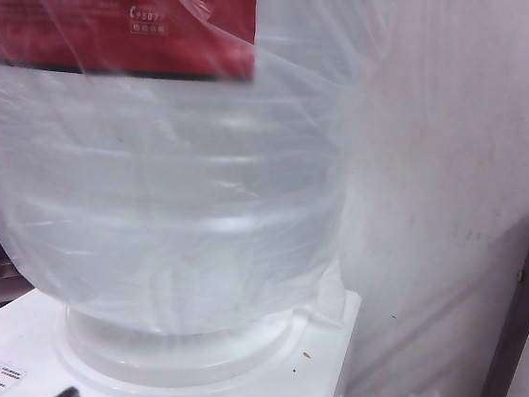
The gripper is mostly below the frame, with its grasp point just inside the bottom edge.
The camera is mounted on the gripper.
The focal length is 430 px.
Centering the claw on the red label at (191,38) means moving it 3 cm to the left and 5 cm up.
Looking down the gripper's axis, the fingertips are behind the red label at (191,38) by 15 cm.
